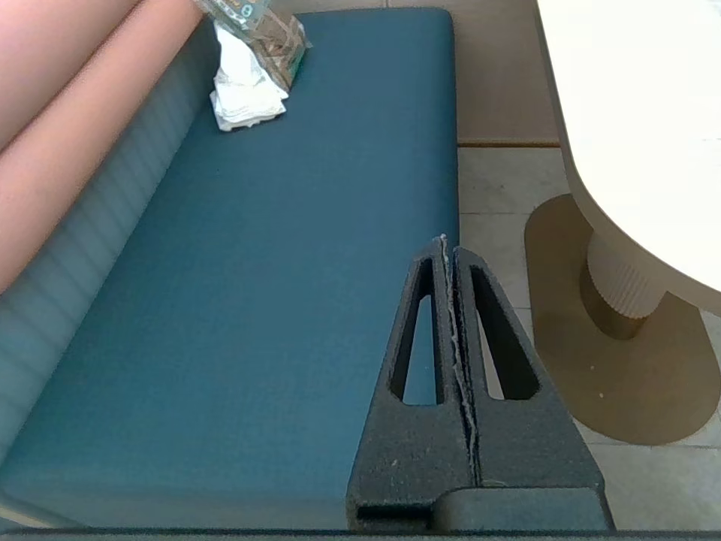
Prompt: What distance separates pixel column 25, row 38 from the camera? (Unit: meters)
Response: 0.597 meters.

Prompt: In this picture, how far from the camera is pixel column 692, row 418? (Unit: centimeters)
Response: The camera is 95.3 centimeters from pixel column 692, row 418.

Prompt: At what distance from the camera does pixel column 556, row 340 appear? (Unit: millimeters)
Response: About 1106 millimeters from the camera.

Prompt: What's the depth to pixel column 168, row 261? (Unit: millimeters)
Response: Roughly 749 millimeters from the viewpoint.

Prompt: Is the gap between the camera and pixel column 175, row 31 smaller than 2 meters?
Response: Yes.

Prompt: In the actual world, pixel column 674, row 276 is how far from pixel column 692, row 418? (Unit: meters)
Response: About 0.877 meters apart.

